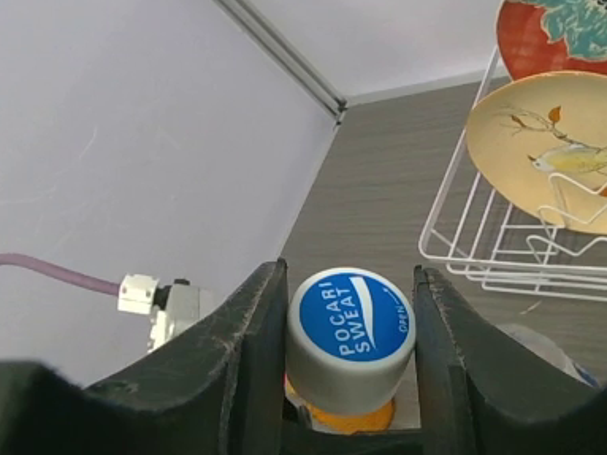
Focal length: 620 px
Which one is closer up, the white cap at x=351, y=333 or point x=5, y=165?
A. the white cap at x=351, y=333
B. point x=5, y=165
A
How far does point x=290, y=111 lie from the point of view of this shot?
A. 208.2 centimetres
B. 103.1 centimetres
B
State how much farther from the camera point x=257, y=186 is than point x=48, y=162.
A. 52.4 centimetres
B. 20.2 centimetres
C. 32.5 centimetres
D. 12.5 centimetres
B
What depth does the camera see point x=517, y=322 at?
A. 59.1 centimetres
B. 7.9 centimetres
C. 30.2 centimetres
D. 15.4 centimetres
A
Distance between the white cap at x=351, y=333 and point x=103, y=302 please
A. 37.0 centimetres
B. 76.0 centimetres
C. 8.8 centimetres
D. 18.0 centimetres
B
depth of point x=103, y=302
A. 266.4 centimetres
B. 123.2 centimetres
C. 181.2 centimetres
D. 83.8 centimetres
D
If I'm looking through this camera, how far away is point x=122, y=241?
A. 185.4 centimetres
B. 879.7 centimetres
C. 403.9 centimetres
D. 85.1 centimetres
D
